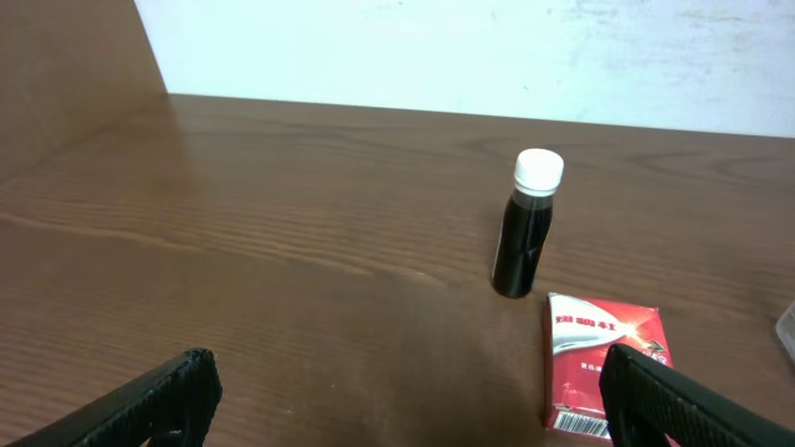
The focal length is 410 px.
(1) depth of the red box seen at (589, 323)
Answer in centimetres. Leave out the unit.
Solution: 25.7
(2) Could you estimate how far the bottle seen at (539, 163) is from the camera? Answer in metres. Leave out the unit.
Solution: 0.253
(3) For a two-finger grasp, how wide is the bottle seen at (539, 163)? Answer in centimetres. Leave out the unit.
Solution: 3.1
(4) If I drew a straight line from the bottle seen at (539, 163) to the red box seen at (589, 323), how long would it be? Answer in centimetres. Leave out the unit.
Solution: 10.7
